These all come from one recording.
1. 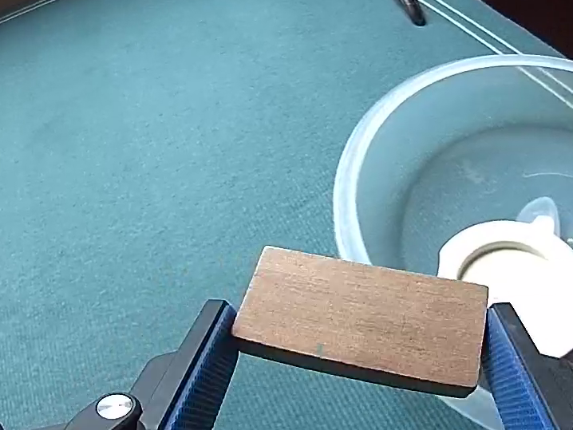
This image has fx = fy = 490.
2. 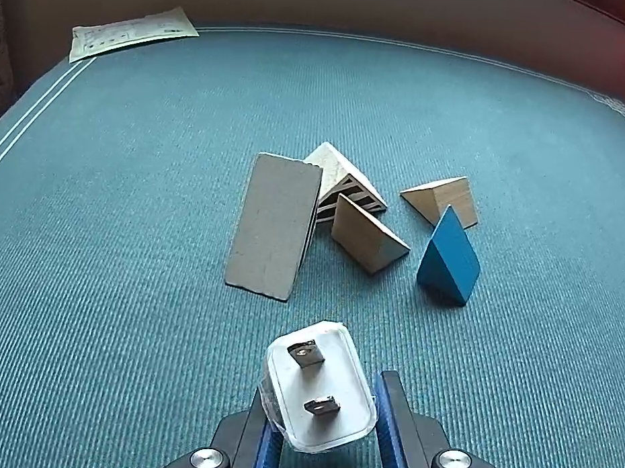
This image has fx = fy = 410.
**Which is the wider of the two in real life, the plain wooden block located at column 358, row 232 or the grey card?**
grey card

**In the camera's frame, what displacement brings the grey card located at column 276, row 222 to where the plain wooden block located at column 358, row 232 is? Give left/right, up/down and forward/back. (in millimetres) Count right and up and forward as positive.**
[+35, -3, +13]

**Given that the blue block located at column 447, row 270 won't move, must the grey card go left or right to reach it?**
right

